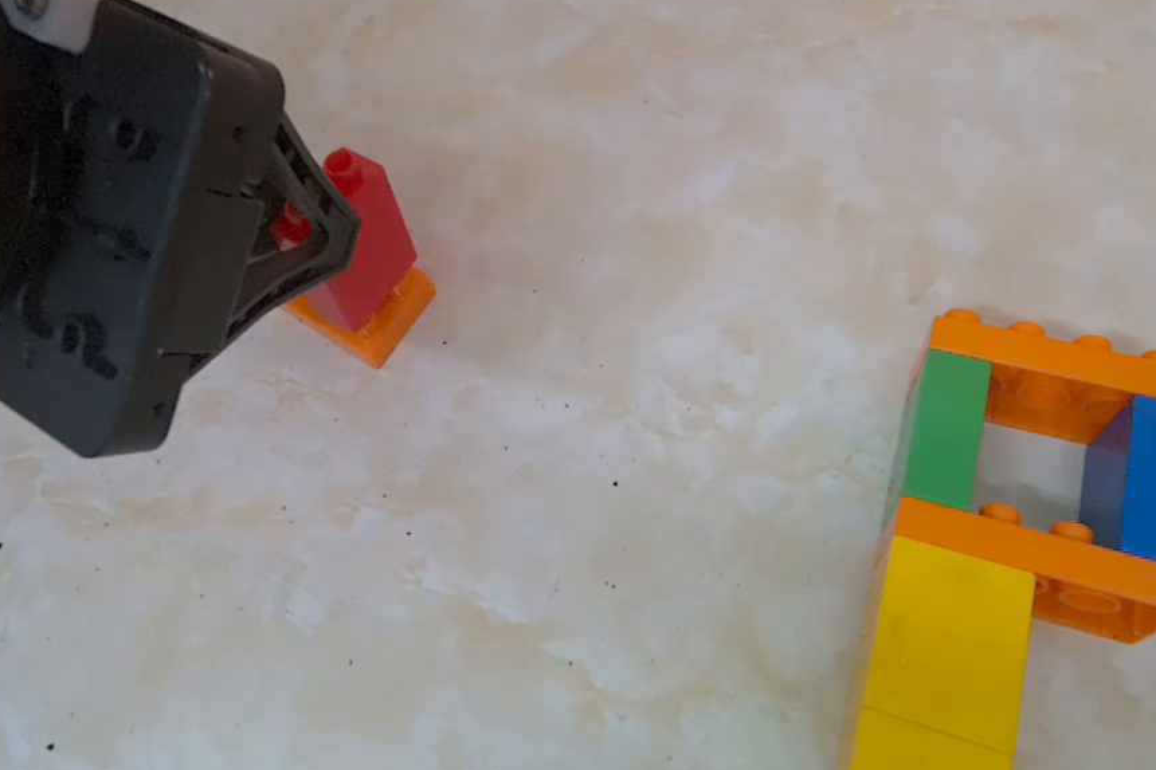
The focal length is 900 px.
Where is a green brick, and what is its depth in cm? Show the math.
Position in the image: (945, 407)
Opposite edges: (931, 502), (961, 355)
Size in the image = √((961 - 931)² + (502 - 355)²) = 150 px
True size ≈ 3.8 cm
Depth = focal length × true size / size in the image = 900 × 3.8 / 150 = 22.8 cm
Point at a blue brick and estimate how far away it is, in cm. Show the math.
Position in the image: (1143, 463)
Opposite edges: (1136, 556), (1151, 398)
Size in the image = √((1151 - 1136)² + (556 - 398)²) = 159 px
True size ≈ 3.8 cm
Depth = focal length × true size / size in the image = 900 × 3.8 / 159 = 21.5 cm
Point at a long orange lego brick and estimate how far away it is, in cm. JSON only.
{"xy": [1062, 385], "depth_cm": 23.0}
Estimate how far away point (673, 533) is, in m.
0.256
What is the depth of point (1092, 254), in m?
0.273
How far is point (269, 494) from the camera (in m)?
0.277
